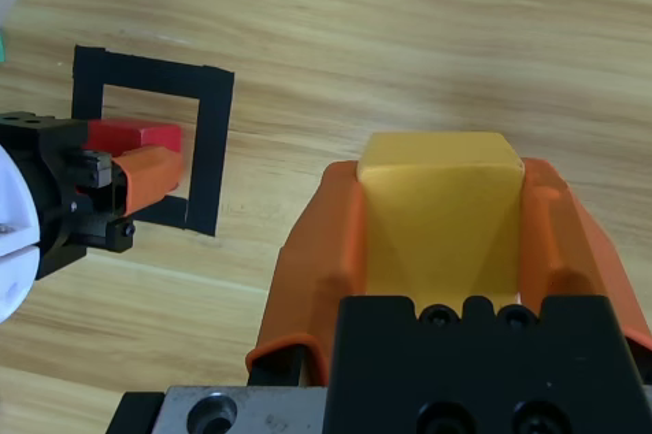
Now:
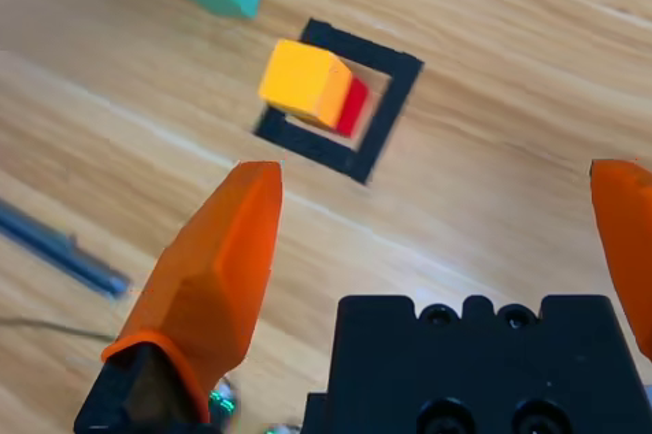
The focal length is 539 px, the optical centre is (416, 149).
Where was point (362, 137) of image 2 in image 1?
[189, 180]
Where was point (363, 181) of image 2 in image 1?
[211, 231]
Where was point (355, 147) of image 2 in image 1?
[187, 194]
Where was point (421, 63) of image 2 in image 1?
[231, 75]
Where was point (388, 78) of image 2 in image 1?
[197, 103]
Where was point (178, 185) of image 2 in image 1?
hidden
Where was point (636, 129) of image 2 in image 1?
[498, 99]
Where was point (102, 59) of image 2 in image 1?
out of view
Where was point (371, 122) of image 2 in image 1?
[194, 159]
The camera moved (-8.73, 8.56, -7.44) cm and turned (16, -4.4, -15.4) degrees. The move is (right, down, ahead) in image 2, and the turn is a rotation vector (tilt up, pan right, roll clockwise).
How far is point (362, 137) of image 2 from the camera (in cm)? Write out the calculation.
Same point in image 1: (189, 180)
Lens distortion: small
With the camera's turn undone = (189, 180) rotated by (-16, 4.4, 15.4) degrees = (208, 274)
Shift in x = 208 − 362 = -154 px
Pixels from centre = 208 − 416 = -208 px
Depth = (focal length × move right − pixels from centre × move ahead) / shift = (539 × (-8.73) − (-208) × (-7.44)) / (-154) = (-4705.47 − 1547.52) / (-154) = -6252.99 / (-154) = 40.6 cm
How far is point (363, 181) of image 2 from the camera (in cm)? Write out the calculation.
Same point in image 1: (211, 231)
Lens distortion: small
With the camera's turn undone = (211, 231) rotated by (-16, 4.4, 15.4) degrees = (209, 333)
Shift in x = 209 − 363 = -154 px
Pixels from centre = 209 − 416 = -207 px
Depth = (focal length × move right − pixels from centre × move ahead) / shift = (539 × (-8.73) − (-207) × (-7.44)) / (-154) = (-4705.47 − 1540.08) / (-154) = -6245.55 / (-154) = 40.6 cm
